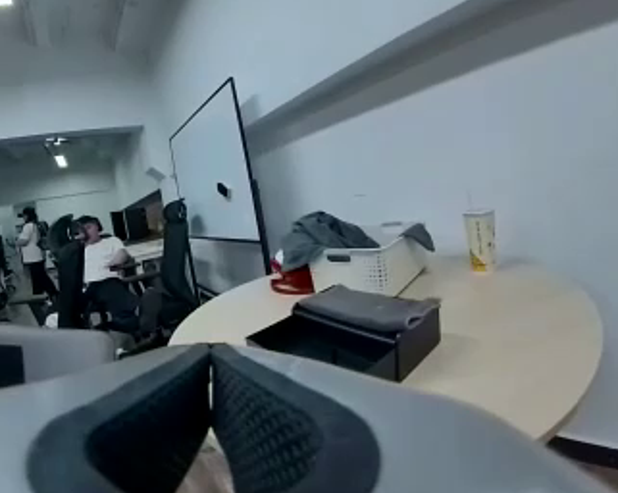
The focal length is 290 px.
Operator: Find the distance between the surface at (439, 388) and the camera. Roughly is fine.
Robot: 42 centimetres
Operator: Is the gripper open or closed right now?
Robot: The gripper looks closed or nearly so, with its fingertips almost touching.
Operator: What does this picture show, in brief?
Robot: It shows a gripper in front of a round table with a basket, a black box and a cup on it, in a room with a whiteboard and people in the background.
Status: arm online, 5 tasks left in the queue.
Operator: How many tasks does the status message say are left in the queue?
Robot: There are 5 tasks left in the queue.
Operator: From where this photo was taken, how far away is the box @ (349, 330)? Roughly is fine.
Robot: 50 centimetres
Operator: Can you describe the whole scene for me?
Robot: This is an office-like room with pale walls, where a round light-wood table holds a white basket with grey cloth in it, a black box with folded grey fabric on it, a red item and a paper cup. A whiteboard stands behind the table, and on the left a person in a white top sits back in a chair while another stands farther away. The gripper's dark, textured fingers show at the bottom.
Operator: Camera distance of the surface at (77, 232)? Roughly is fine.
Robot: 105 centimetres
